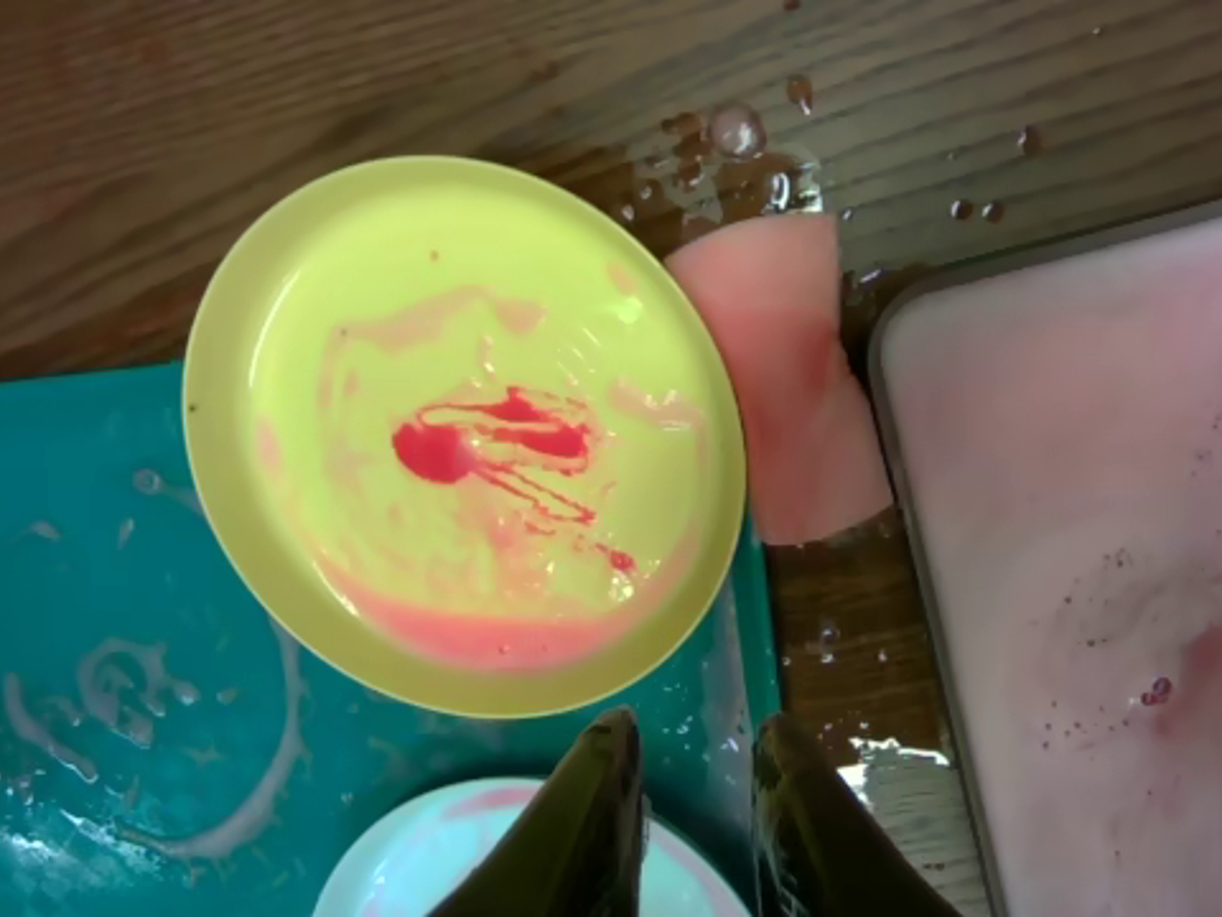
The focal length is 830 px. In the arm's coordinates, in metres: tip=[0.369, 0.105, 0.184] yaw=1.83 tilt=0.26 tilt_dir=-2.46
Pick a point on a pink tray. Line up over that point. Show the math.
Pink tray: at (1210, 510)
Where the gripper would land: (754, 469)
Error right in the picture ≈ 0.144 m
Error up in the picture ≈ -0.013 m
Picture right, in the arm's axes = (cos(yaw), sin(yaw)) = (cos(1.83), sin(1.83)) = (-0.256, 0.967)
Picture up, in the arm's axes = (-sin(yaw), cos(yaw)) = (-0.967, -0.256)
Move = error right × picture right + error up × picture up = 0.144 × (-0.256, 0.967) + (-0.013) × (-0.967, -0.256) = (-0.024, 0.143) m
New position = tip + move = (0.369, 0.105) + (-0.024, 0.143) = (0.345, 0.248) m
Distance to move = √((-0.024)² + 0.143²) = 0.145 m
Lined up before the move (within 0.02 m)? 0.145 ≥ 0.02, so no
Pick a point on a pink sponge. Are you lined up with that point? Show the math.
Pink sponge: at (775, 383)
Where the gripper would land: (754, 469)
Error right in the picture ≈ 0.006 m
Error up in the picture ≈ 0.026 m
Picture right, in the arm's axes = (cos(yaw), sin(yaw)) = (cos(1.83), sin(1.83)) = (-0.256, 0.967)
Picture up, in the arm's axes = (-sin(yaw), cos(yaw)) = (-0.967, -0.256)
Move = error right × picture right + error up × picture up = 0.006 × (-0.256, 0.967) + 0.026 × (-0.967, -0.256) = (-0.027, -0.001) m
New position = tip + move = (0.369, 0.105) + (-0.027, -0.001) = (0.342, 0.104) m
Distance to move = √((-0.027)² + (-0.001)²) = 0.027 m
Lined up (within 0.02 m)? 0.027 ≥ 0.02, so no
